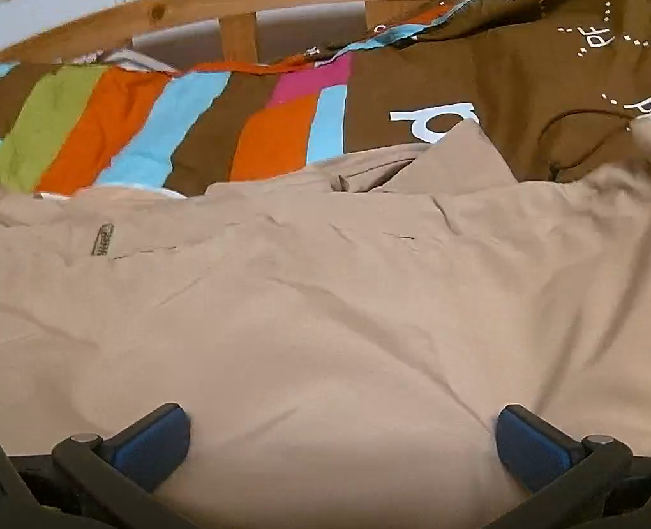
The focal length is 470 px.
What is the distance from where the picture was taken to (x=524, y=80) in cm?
35.0

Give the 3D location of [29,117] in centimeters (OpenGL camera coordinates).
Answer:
(-35.9, 18.4, -47.7)

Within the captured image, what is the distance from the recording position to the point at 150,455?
10.3 centimetres

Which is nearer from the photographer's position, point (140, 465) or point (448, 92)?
point (140, 465)

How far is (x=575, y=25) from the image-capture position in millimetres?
351

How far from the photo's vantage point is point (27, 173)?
17.74 inches

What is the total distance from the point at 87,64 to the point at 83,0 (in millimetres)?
198

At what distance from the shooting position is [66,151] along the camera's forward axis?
18.87 inches

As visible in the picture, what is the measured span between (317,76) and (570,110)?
28.6 cm

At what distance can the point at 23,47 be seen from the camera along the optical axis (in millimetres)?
594

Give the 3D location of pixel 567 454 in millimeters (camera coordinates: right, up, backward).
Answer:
(51, -39, -85)

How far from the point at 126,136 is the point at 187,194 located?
0.197 meters

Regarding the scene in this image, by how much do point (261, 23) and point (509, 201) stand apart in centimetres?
49.6

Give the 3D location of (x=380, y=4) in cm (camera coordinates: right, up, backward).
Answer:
(6.7, 33.2, -53.7)

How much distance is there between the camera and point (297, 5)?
1.809 feet

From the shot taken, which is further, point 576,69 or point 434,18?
point 434,18

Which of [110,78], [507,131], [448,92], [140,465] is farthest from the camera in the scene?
[110,78]

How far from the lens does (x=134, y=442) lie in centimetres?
9.7

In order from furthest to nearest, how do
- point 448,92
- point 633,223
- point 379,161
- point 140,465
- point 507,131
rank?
point 448,92
point 507,131
point 379,161
point 633,223
point 140,465

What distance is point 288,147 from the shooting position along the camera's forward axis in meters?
0.381

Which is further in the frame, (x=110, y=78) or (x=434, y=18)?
(x=110, y=78)

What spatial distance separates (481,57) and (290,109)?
19.0cm

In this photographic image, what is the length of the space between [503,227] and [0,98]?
0.594m
